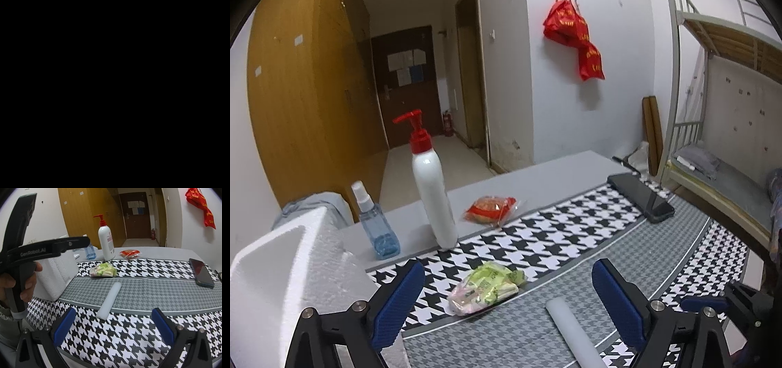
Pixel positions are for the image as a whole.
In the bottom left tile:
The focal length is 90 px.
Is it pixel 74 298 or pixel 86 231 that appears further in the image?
pixel 86 231

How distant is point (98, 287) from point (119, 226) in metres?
2.85

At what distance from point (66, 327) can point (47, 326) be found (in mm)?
22

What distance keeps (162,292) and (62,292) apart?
11.62 inches

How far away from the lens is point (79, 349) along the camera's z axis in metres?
0.12

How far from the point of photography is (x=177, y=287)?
0.627ft

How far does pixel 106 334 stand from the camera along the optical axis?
0.14 m

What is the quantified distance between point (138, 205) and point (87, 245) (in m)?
3.87

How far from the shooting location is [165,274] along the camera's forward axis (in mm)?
242

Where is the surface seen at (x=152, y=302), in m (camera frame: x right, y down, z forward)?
(0.092, 0.052, 0.181)

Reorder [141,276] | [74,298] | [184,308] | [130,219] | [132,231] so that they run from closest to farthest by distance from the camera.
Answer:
1. [184,308]
2. [74,298]
3. [141,276]
4. [130,219]
5. [132,231]

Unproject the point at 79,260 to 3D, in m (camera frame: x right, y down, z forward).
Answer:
(-0.169, -0.094, 0.469)

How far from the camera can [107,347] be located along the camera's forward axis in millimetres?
123

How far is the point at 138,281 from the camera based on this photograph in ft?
0.80

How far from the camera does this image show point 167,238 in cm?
159.1

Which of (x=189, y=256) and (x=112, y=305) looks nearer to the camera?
(x=112, y=305)

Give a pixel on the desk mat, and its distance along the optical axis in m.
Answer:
(142, 336), 0.126 m

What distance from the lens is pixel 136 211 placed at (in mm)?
2802
